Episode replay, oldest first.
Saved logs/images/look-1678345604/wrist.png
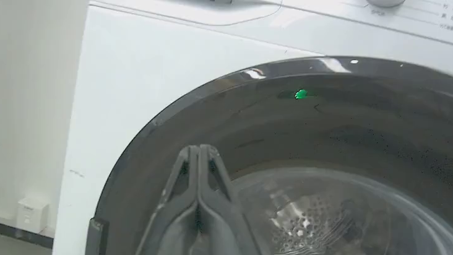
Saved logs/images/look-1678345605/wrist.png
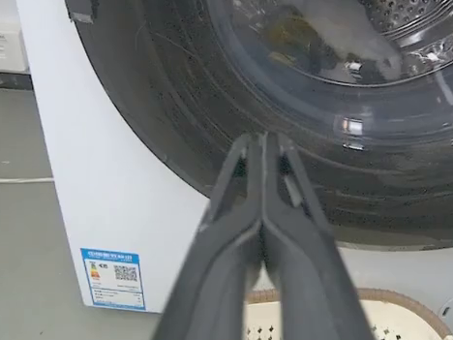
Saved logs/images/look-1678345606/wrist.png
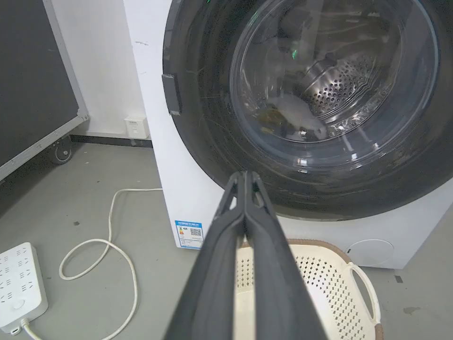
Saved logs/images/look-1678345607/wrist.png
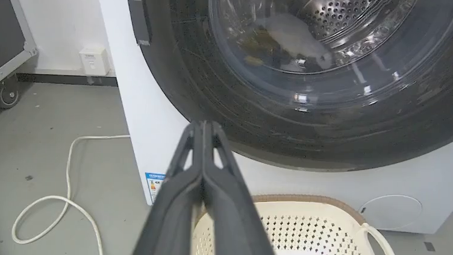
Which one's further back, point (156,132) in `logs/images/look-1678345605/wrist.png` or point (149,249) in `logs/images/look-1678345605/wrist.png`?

point (149,249) in `logs/images/look-1678345605/wrist.png`

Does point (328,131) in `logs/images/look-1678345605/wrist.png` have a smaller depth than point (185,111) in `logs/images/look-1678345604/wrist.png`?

no

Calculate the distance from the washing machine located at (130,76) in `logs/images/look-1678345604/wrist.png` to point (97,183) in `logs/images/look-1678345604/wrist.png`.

around 5.2 inches

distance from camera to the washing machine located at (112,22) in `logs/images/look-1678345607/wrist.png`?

around 15.7 inches

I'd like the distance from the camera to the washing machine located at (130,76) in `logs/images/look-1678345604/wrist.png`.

around 13.1 inches

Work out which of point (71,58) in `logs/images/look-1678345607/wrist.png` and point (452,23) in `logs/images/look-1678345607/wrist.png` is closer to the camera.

point (452,23) in `logs/images/look-1678345607/wrist.png`

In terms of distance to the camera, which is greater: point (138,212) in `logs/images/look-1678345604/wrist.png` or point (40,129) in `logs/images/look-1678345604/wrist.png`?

point (40,129) in `logs/images/look-1678345604/wrist.png`

